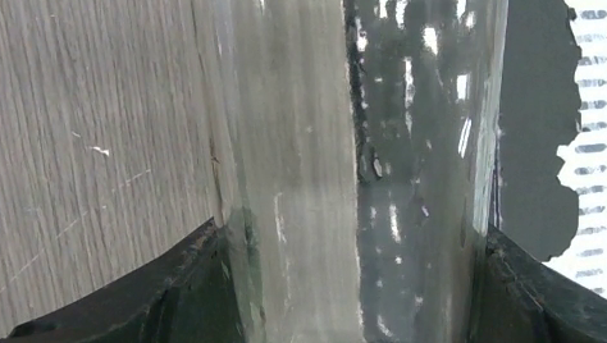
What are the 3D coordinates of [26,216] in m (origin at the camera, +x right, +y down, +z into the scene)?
(-0.122, 0.020, 0.258)

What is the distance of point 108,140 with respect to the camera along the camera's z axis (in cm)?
25.4

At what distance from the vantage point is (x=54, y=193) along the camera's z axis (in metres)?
0.257

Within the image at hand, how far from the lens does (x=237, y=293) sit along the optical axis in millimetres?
131

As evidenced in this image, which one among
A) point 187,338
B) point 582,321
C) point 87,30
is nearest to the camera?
point 582,321

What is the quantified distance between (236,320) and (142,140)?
144 mm

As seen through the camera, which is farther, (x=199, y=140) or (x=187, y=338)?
(x=199, y=140)

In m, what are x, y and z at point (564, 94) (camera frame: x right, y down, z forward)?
(0.127, -0.038, 0.257)

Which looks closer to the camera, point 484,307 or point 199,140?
point 484,307

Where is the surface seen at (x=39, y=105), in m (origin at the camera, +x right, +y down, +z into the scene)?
(-0.113, -0.029, 0.249)

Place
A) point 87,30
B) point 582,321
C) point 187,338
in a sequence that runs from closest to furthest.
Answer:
1. point 582,321
2. point 187,338
3. point 87,30

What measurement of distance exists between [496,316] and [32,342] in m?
0.072

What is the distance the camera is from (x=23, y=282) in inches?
10.38

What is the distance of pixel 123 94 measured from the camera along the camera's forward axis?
25.0 centimetres

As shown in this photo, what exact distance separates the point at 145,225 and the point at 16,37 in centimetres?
9.7

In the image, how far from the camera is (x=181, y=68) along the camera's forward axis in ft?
0.818

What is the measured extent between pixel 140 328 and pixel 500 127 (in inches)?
8.62

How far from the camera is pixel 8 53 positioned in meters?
0.245

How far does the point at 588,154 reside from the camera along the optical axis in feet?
0.864

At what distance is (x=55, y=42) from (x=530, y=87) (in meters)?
0.215

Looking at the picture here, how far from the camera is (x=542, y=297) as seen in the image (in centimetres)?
8.4
